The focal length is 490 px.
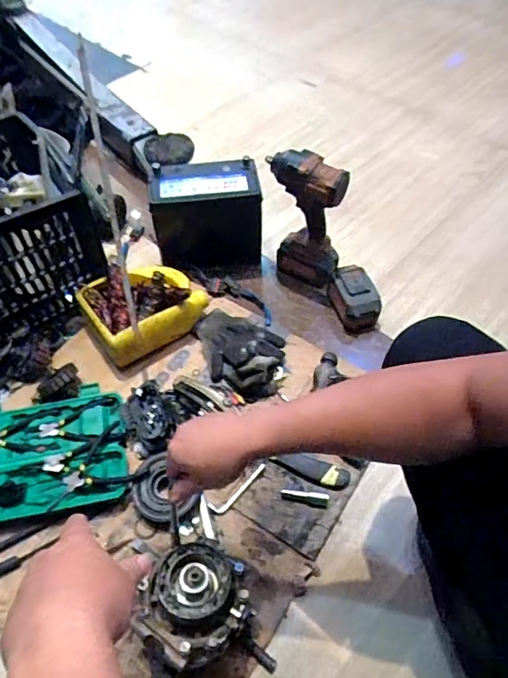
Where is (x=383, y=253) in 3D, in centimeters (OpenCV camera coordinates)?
(35.1, -23.2, 131.9)

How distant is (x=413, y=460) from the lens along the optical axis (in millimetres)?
475

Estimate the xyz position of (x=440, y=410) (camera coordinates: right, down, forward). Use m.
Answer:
(0.171, 0.066, 0.449)

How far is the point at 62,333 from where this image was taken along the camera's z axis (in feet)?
3.386

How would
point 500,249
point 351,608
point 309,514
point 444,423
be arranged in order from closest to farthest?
point 444,423 < point 351,608 < point 309,514 < point 500,249

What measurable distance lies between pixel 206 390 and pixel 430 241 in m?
0.733

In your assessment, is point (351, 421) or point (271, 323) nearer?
point (351, 421)

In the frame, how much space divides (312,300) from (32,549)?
73.2cm

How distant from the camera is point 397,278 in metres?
1.168

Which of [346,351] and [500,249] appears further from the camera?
[500,249]

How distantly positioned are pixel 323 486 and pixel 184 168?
28.35 inches

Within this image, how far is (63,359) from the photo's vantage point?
95.7 centimetres

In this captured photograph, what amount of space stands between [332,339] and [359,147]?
108.3cm

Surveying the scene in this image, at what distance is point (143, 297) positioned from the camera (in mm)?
948

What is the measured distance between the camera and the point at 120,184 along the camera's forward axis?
1.433m

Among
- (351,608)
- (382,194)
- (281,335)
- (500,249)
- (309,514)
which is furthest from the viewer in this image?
(382,194)

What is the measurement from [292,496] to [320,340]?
363 mm

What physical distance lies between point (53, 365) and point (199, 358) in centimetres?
28.5

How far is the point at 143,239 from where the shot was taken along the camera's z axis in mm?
1206

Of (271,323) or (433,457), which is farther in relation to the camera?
(271,323)

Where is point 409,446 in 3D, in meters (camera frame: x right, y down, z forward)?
(0.149, 0.103, 0.468)

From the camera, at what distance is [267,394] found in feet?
3.095

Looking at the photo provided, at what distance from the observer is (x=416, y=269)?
47.63 inches
